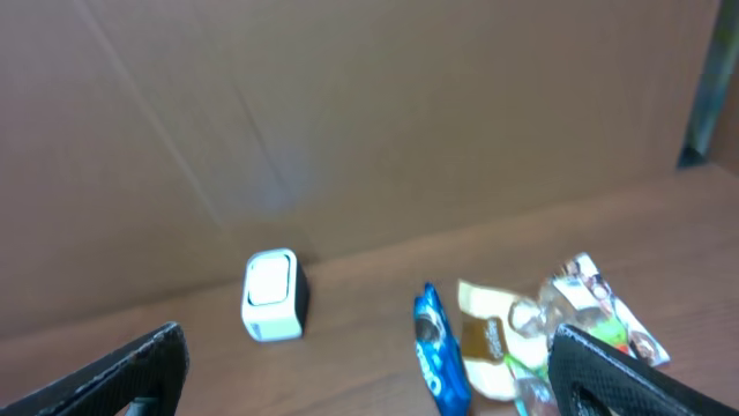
Q: lateral offset of the blue Oreo pack at (x=437, y=347) from the end effector's fingertips.
A) left 3.6 in
B) right 3.6 in
Answer:
B
How far forward must the end effector still travel before its fingertips come level with the blue Oreo pack at (x=437, y=347)?
A) 12.0 in
B) 2.0 in
C) 6.6 in
D) 3.6 in
Answer:
A
How far do you have to raise or lower the gripper, in its own frame, to point straight at the blue Oreo pack at (x=437, y=347)?
A) up 12.1 in
B) down 12.1 in
Answer:
B
